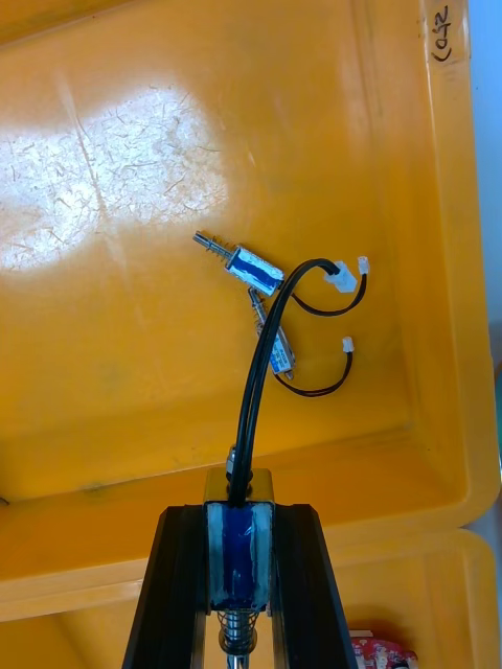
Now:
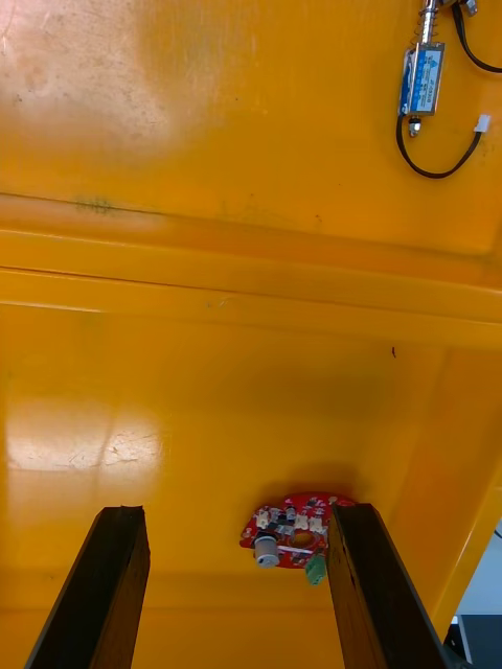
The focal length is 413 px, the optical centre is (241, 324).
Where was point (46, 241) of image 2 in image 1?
[52, 576]
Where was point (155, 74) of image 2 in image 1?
[95, 402]
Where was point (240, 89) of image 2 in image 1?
[153, 390]
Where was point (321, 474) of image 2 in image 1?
[349, 616]
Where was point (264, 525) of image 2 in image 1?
out of view
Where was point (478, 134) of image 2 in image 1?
[348, 352]
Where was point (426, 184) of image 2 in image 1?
[324, 396]
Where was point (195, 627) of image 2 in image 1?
out of view
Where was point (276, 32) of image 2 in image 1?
[160, 349]
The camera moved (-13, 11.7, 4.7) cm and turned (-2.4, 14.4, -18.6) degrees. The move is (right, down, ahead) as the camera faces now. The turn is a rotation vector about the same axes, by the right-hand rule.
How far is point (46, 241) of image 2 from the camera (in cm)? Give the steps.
Match in image 1: (52, 576)
Lens distortion: small
With the camera's turn undone = (52, 576) rotated by (2.4, -14.4, 18.6) degrees = (-172, 496)
Shift in y = 496 - 241 = 255 px
Pixels from centre = 496 - 324 = 172 px
Depth = (focal length * move down - pixels from centre * move ahead) / shift = (413 * 11.7 - 172 * 4.7) / 255 = (4832.1 - 808.4) / 255 = 4023.7 / 255 = 15.8 cm
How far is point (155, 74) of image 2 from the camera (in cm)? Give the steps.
Match in image 1: (95, 402)
Lens distortion: small
With the camera's turn undone = (95, 402) rotated by (2.4, -14.4, 18.6) degrees = (-51, 318)
Shift in y = 318 - 74 = 244 px
Pixels from centre = 318 - 324 = -6 px
Depth = (focal length * move down - pixels from centre * move ahead) / shift = (413 * 11.7 - (-6) * 4.7) / 244 = (4832.1 - (-28.2)) / 244 = 4860.3 / 244 = 19.9 cm
